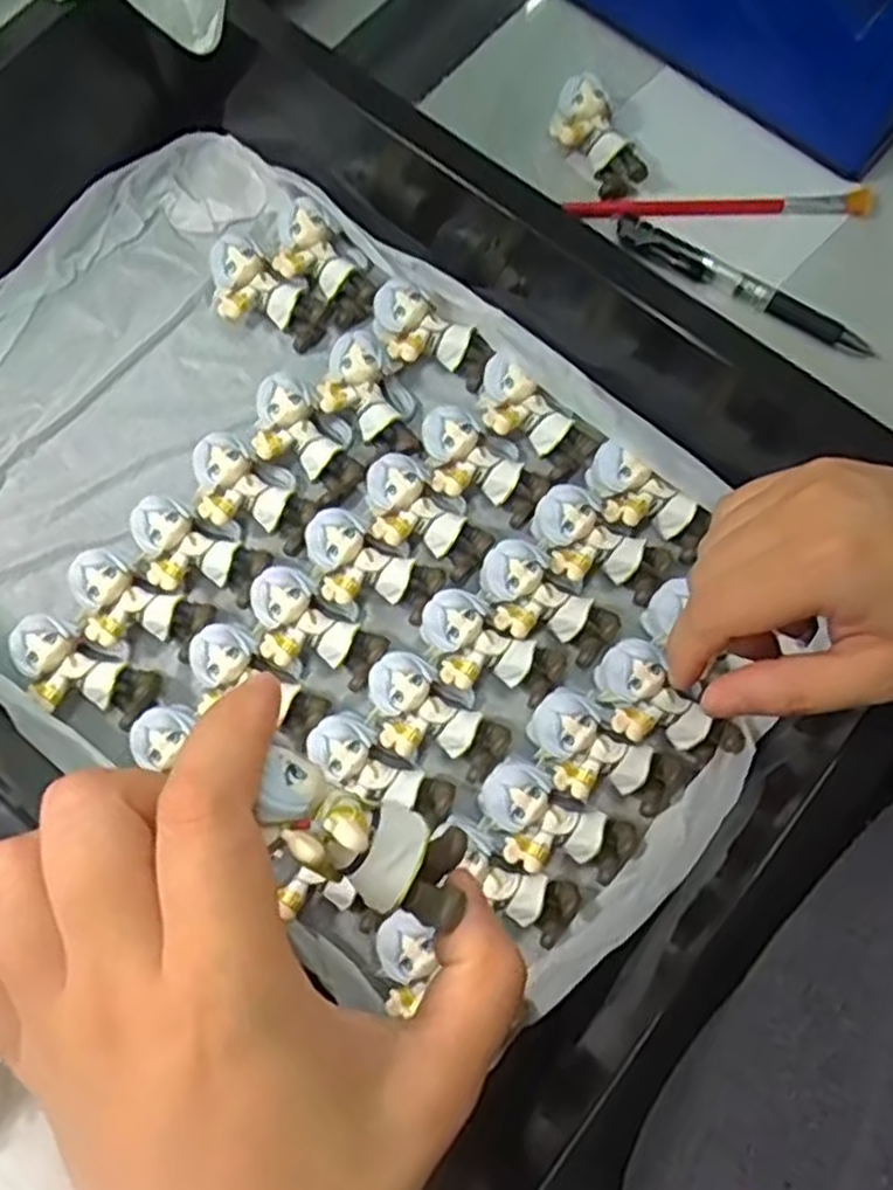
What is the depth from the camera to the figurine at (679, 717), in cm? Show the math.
Opposite edges: (620, 641), (734, 751)
Actual span across the line of sight ≈ 6.6 cm
Span in the image = sqrt((734 - 620)^2 + (751 - 641)^2) = 158 px
Focal length ≈ 820 px
Distance from the camera = focal length * actual span / span in the image = 820 * 6.6 / 158 = 34.3 cm
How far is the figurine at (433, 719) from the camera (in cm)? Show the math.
Opposite edges: (369, 671), (491, 770)
Actual span across the line of sight ≈ 6.6 cm
Span in the image = sqrt((491 - 369)^2 + (770 - 671)^2) = 157 px
Distance from the camera = focal length * actual span / span in the image = 820 * 6.6 / 157 = 34.5 cm
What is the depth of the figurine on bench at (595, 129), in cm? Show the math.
Opposite edges: (568, 80), (633, 195)
Actual span across the line of sight ≈ 6.8 cm
Span in the image = sqrt((633 - 568)^2 + (195 - 80)^2) = 132 px
Distance from the camera = focal length * actual span / span in the image = 820 * 6.8 / 132 = 42.2 cm
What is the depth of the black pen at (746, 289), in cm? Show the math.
Opposite edges: (616, 226), (872, 357)
Actual span across the line of sight ≈ 14.4 cm
Span in the image = sqrt((872 - 616)^2 + (357 - 226)^2) = 288 px
Distance from the camera = focal length * actual span / span in the image = 820 * 14.4 / 288 = 41.0 cm
